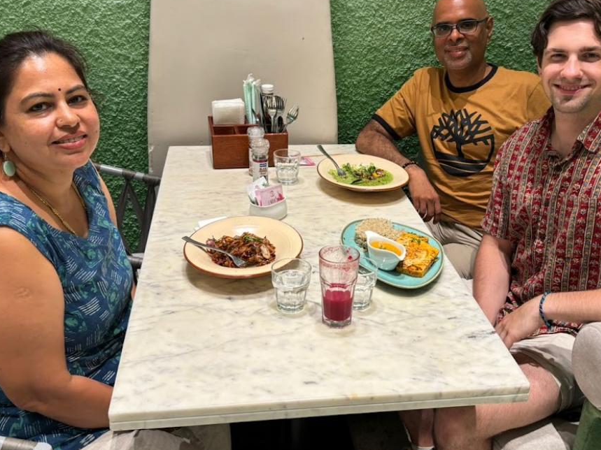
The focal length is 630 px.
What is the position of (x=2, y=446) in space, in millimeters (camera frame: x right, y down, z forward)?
(-479, 356, 1038)

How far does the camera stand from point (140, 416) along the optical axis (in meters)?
1.06

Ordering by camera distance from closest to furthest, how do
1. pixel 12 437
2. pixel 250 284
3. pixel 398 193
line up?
pixel 12 437 → pixel 250 284 → pixel 398 193

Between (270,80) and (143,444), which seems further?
(270,80)

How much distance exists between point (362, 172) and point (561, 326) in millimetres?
765

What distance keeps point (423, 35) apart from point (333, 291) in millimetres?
1717

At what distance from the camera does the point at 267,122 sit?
2.28m

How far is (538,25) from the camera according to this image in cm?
164

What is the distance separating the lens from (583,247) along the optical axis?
1.56 metres

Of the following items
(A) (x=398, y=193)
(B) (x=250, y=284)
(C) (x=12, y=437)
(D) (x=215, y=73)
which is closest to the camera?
(C) (x=12, y=437)

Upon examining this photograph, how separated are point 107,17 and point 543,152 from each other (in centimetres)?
176

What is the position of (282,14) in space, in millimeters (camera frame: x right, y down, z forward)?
(-71, -831, 2461)

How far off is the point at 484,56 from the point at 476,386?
1.53 metres

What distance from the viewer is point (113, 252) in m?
1.51

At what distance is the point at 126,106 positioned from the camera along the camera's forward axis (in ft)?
8.63

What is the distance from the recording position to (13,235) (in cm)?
117

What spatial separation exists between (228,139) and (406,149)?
97 cm

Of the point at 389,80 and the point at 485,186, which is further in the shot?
the point at 389,80

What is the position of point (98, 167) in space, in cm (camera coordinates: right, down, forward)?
(-71, -20, 222)

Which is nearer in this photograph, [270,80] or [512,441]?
[512,441]

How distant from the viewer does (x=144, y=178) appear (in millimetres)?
2308

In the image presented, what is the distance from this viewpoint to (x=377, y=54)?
265cm

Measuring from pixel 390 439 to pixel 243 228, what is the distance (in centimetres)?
95
